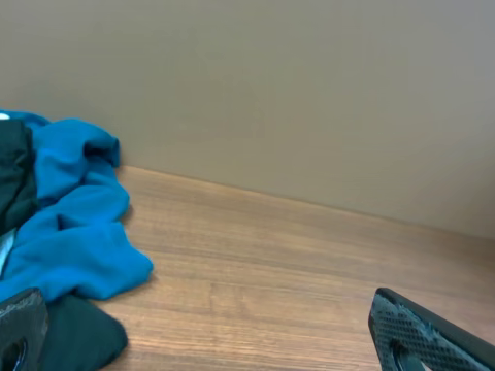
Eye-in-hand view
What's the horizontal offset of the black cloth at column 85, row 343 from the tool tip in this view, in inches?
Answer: Should be 3.9 in left.
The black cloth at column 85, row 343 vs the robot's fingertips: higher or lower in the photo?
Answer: In the photo, the black cloth at column 85, row 343 appears lower than the robot's fingertips.
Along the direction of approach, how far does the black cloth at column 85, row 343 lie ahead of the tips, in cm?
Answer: Around 11.2 cm forward.
